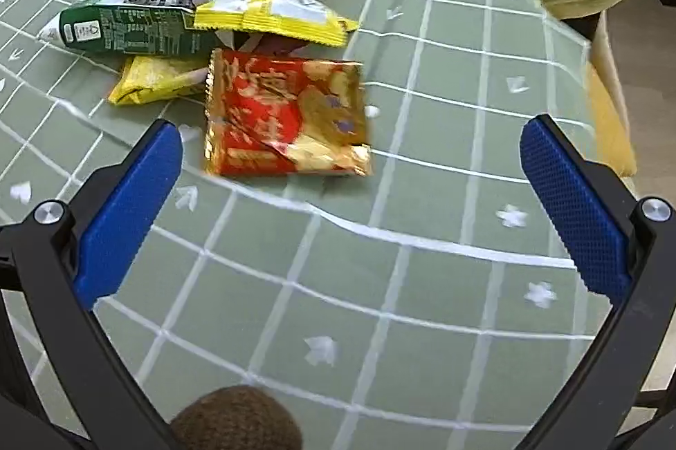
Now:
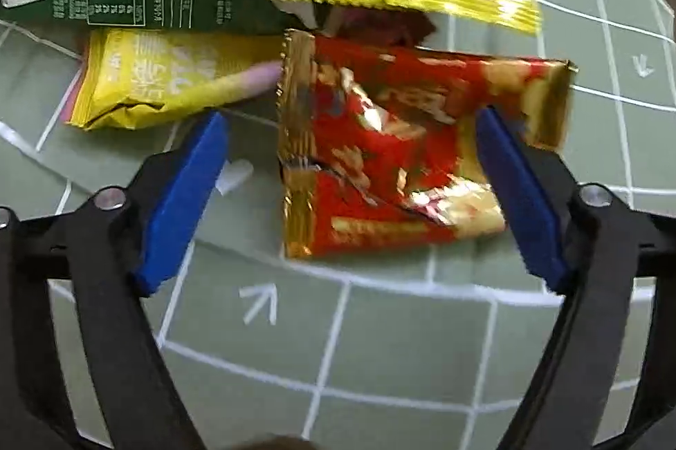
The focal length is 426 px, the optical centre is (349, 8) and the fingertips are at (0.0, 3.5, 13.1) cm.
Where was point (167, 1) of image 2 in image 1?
[166, 40]
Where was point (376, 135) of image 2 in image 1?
[249, 101]
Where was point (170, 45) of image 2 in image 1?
[168, 65]
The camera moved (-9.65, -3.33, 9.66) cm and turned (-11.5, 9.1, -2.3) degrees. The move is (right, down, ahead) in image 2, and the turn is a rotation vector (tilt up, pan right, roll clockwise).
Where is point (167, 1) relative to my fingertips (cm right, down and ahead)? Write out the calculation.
In image 1: (166, 40)
Lens distortion: too large to triangulate
Estimated depth: about 14.3 cm
Right of the camera: about -6.5 cm
Down from the camera: about -0.3 cm
From the fingertips = (right, down, depth) - fingertips = (-6.5, -0.3, 14.3) - (0.0, 3.5, 13.1) = (-6.5, -3.8, 1.2) cm
If I closed now, would that point be between the fingertips? no
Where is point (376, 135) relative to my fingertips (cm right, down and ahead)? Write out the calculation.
In image 1: (249, 101)
Lens distortion: small
With the camera's turn undone = (249, 101) rotated by (11.5, -9.1, 2.3) degrees = (175, 11)
Parallax in x = 175 - 376 = -201 px
Pixels from centre = 175 - 349 = -174 px
Depth = (focal length * move right - pixels from centre * move ahead) / parallax = (426 * (-9.65) - (-174) * 9.66) / (-201) = (-4110.9 - (-1680.84)) / (-201) = -2430.06 / (-201) = 12.1 cm
Right of the camera = (x - centre x) * depth / focal length = (376 - 349) * 12.1 / 426 = 0.8 cm
Down from the camera = (y - centre y) * depth / focal length = (135 - 8) * 12.1 / 426 = 3.6 cm
From the fingertips = (right, down, depth) - fingertips = (0.8, 3.6, 12.1) - (0.0, 3.5, 13.1) = (0.8, 0.1, -1.0) cm
If I closed now, would that point be between the fingertips? yes
